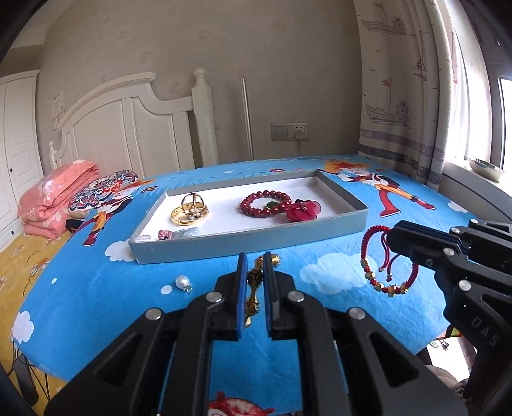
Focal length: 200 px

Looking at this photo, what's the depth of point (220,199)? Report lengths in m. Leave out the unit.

0.340

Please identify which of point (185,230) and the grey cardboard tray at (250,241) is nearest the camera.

grey cardboard tray at (250,241)

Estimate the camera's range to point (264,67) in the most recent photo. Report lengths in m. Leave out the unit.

0.729

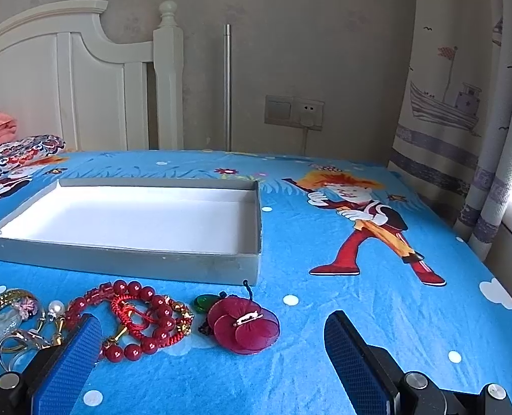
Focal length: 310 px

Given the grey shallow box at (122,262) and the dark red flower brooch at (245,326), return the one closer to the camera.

dark red flower brooch

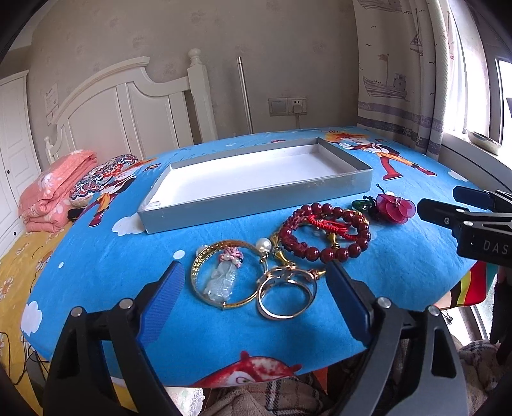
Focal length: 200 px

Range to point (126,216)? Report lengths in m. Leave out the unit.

0.262

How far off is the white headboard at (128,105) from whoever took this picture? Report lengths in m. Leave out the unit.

0.772

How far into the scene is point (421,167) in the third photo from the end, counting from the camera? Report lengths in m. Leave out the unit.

0.372

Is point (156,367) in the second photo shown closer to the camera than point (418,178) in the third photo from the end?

yep

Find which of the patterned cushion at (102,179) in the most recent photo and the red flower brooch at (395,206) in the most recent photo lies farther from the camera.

patterned cushion

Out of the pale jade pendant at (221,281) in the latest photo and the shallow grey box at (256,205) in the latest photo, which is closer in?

pale jade pendant

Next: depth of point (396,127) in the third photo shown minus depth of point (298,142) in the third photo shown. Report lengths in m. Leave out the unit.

0.146

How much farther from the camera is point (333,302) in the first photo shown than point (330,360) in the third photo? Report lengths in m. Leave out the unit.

0.059

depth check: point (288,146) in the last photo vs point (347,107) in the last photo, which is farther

point (347,107) in the last photo

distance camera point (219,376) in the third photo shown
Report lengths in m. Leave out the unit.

0.087

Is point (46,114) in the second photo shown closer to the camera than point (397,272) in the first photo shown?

nope

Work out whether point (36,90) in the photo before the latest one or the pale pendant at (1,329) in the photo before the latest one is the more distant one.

point (36,90) in the photo before the latest one

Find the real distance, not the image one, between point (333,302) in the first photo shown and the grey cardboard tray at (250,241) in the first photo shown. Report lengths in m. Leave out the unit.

0.105

